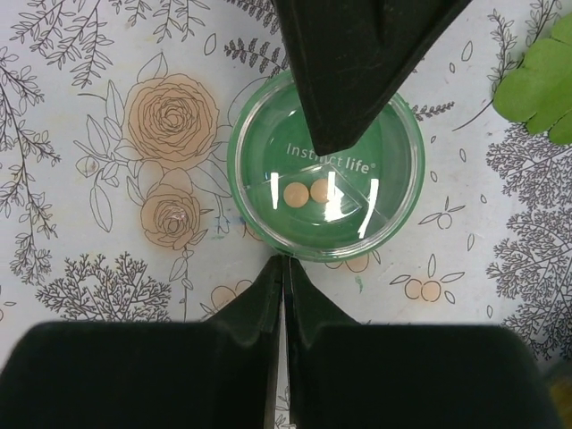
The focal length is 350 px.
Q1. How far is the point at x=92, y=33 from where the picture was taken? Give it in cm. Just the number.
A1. 14.5

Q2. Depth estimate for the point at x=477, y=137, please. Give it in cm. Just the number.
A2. 15.0

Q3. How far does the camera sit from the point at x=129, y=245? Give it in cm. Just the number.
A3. 15.2

